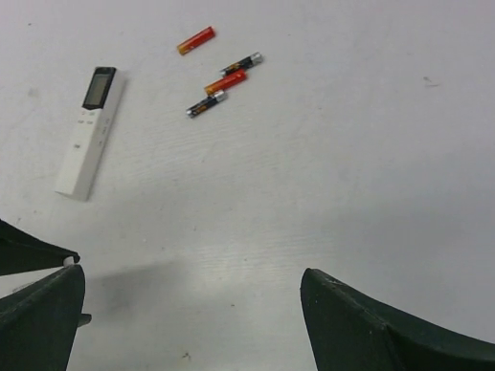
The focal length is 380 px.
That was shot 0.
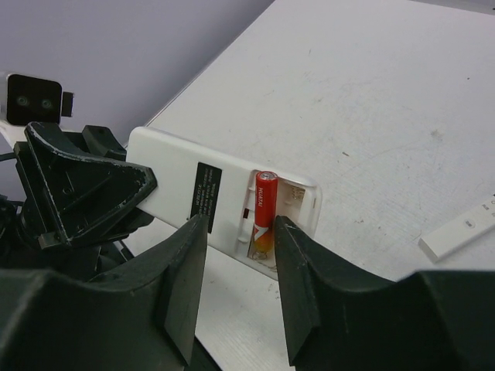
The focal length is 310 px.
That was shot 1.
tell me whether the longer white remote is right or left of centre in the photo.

right

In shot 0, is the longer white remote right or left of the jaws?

left

